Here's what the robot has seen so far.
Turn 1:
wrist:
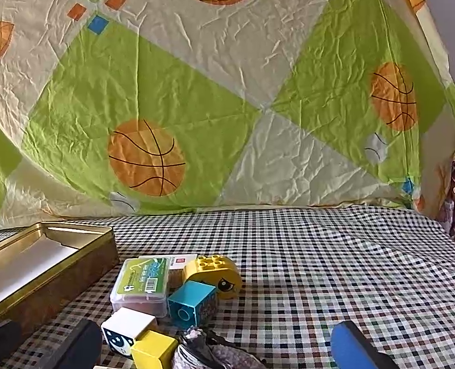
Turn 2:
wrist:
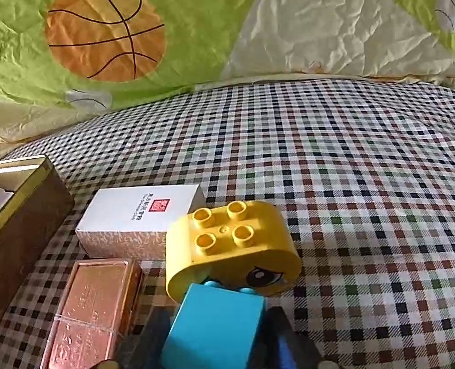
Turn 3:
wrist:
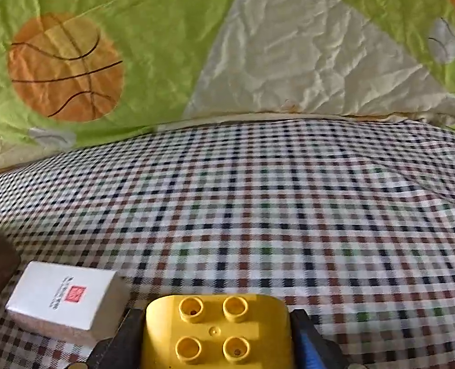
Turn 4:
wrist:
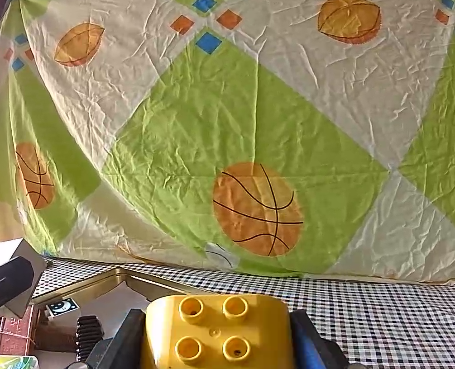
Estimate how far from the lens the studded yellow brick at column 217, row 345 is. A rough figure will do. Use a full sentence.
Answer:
By my estimate, the studded yellow brick at column 217, row 345 is 8 cm from the camera.
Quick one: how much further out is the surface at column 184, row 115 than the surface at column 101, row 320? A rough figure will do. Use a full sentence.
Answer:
Depth-wise, the surface at column 184, row 115 exceeds the surface at column 101, row 320 by 18 cm.
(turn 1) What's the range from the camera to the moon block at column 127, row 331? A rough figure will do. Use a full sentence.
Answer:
By my estimate, the moon block at column 127, row 331 is 18 cm from the camera.
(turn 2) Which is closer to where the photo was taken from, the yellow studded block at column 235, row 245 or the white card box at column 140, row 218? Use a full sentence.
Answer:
Of the yellow studded block at column 235, row 245 and the white card box at column 140, row 218, the one in front from the camera's view is the yellow studded block.
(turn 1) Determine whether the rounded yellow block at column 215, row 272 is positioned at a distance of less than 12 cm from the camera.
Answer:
no
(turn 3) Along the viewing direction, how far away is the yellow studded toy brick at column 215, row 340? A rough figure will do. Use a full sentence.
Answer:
The distance between the lens and the yellow studded toy brick at column 215, row 340 is 8 cm.
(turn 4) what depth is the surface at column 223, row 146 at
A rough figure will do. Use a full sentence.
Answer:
The camera is separated from the surface at column 223, row 146 by 47 cm.
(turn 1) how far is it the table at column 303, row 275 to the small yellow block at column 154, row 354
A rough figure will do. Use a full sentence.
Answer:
The direct distance between the table at column 303, row 275 and the small yellow block at column 154, row 354 works out to 21 cm.
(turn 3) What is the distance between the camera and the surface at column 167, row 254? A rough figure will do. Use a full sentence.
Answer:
The picture puts the surface at column 167, row 254 at a depth of 18 cm.
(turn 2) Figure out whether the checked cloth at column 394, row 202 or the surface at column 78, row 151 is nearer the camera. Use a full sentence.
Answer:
Of the surface at column 78, row 151 and the checked cloth at column 394, row 202, the one in front from the camera's view is the checked cloth at column 394, row 202.
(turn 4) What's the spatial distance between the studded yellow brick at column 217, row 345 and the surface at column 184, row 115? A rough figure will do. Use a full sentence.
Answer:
The actual distance between the studded yellow brick at column 217, row 345 and the surface at column 184, row 115 is close to 44 cm.
